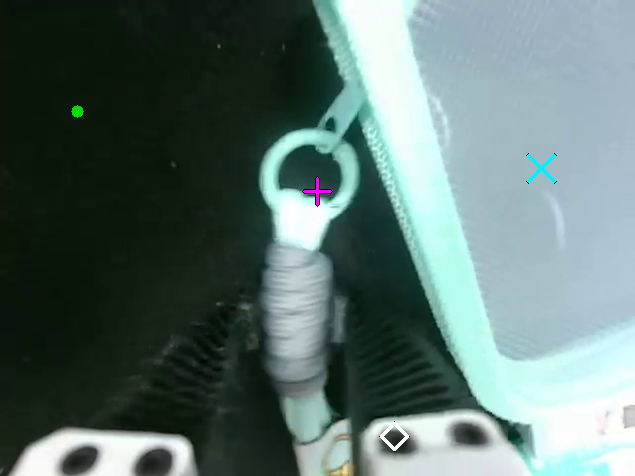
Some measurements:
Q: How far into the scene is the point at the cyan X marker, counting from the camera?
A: 0.118 metres.
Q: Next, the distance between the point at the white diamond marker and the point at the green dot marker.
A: 0.098 metres.
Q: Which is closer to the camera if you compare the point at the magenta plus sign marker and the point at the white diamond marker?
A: The point at the white diamond marker.
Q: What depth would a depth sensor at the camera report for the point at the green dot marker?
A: 0.106 metres.
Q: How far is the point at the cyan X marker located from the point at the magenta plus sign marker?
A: 0.059 metres.
